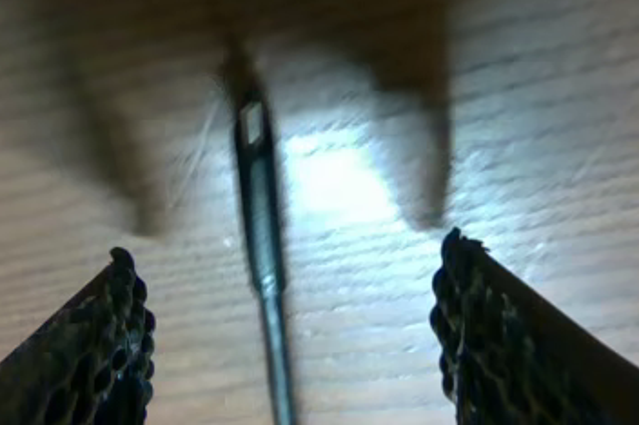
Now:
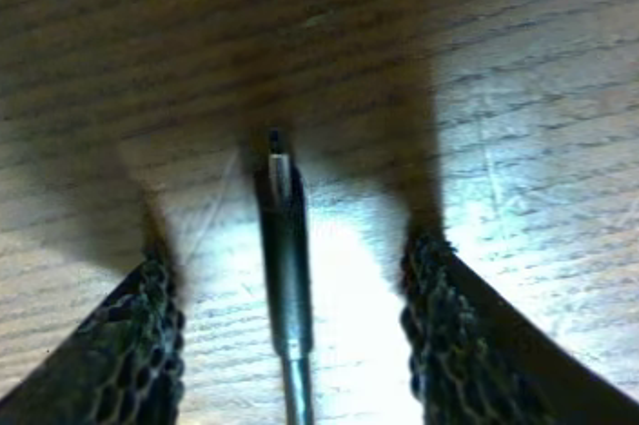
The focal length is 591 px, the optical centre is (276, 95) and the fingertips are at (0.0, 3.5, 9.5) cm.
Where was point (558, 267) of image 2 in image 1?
[518, 219]
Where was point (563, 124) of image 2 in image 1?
[518, 85]
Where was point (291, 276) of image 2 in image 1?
[262, 225]
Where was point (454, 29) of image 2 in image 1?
out of view
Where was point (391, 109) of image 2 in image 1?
[357, 69]
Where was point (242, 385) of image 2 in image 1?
[226, 326]
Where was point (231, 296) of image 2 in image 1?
[215, 242]
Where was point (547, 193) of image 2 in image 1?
[505, 150]
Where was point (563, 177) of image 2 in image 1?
[520, 134]
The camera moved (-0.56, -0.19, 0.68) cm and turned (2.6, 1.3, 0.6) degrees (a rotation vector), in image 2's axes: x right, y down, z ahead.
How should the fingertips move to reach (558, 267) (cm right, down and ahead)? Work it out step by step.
Same point in image 1: (518, 219)
Lens distortion: small
Corrected for the turn = (518, 219) rotated by (-2.6, -1.3, -0.6) degrees = (506, 244)
Parallax in x = 506 − 558 = -52 px
Pixels from centre = 506 − 276 = 230 px
Depth = (focal length × move right − pixels from centre × move ahead) / parallax = (591 × (-0.56) − 230 × 0.68) / (-52) = (-330.96 − 156.4) / (-52) = -487.36 / (-52) = 9.4 cm
Right of the camera = (x − centre x) × depth / focal length = (558 − 276) × 9.4 / 591 = 4.5 cm
Down from the camera = (y − centre y) × depth / focal length = (267 − 95) × 9.4 / 591 = 2.7 cm
Offset = (right, down, depth) − fingertips = (4.5, 2.7, 9.4) − (0.0, 3.5, 9.5) = (4.5, -0.8, -0.1) cm
Would closing now pinch that exact spot? maybe
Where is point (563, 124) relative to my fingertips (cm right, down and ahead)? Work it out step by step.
Same point in image 1: (518, 85)
Lens distortion: small
Corrected for the turn = (518, 85) rotated by (-2.6, -1.3, -0.6) degrees = (503, 109)
Parallax in x = 503 − 563 = -60 px
Pixels from centre = 503 − 276 = 227 px
Depth = (focal length × move right − pixels from centre × move ahead) / parallax = (591 × (-0.56) − 227 × 0.68) / (-60) = (-330.96 − 154.36) / (-60) = -485.32 / (-60) = 8.1 cm
Right of the camera = (x − centre x) × depth / focal length = (563 − 276) × 8.1 / 591 = 3.9 cm
Down from the camera = (y − centre y) × depth / focal length = (124 − 95) × 8.1 / 591 = 0.4 cm
Offset = (right, down, depth) − fingertips = (3.9, 0.4, 8.1) − (0.0, 3.5, 9.5) = (3.9, -3.1, -1.4) cm
Would closing now pinch that exact spot? no
